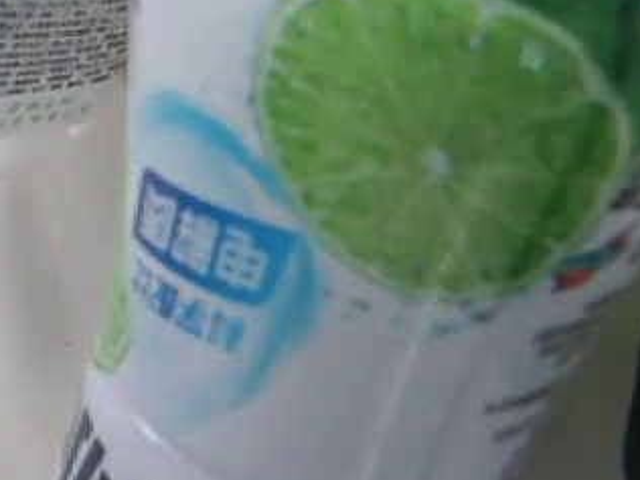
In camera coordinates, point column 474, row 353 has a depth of 0.101 meters.
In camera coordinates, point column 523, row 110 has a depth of 0.083 meters.
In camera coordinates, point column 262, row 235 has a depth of 0.096 meters.
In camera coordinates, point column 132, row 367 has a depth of 0.117 meters.
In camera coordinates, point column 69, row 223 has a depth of 0.243 meters.
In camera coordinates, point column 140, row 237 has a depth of 0.110 meters.
